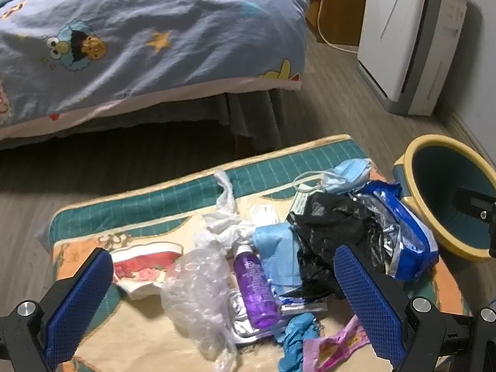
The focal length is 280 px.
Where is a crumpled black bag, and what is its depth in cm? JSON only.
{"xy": [328, 229], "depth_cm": 28.4}
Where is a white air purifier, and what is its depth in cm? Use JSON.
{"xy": [409, 32], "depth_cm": 66.5}
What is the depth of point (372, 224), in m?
0.29
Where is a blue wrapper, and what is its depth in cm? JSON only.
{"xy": [402, 229], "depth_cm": 28.2}
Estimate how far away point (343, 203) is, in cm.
31.9
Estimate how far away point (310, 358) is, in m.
0.20
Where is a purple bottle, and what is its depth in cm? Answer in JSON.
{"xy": [256, 285], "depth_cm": 27.0}
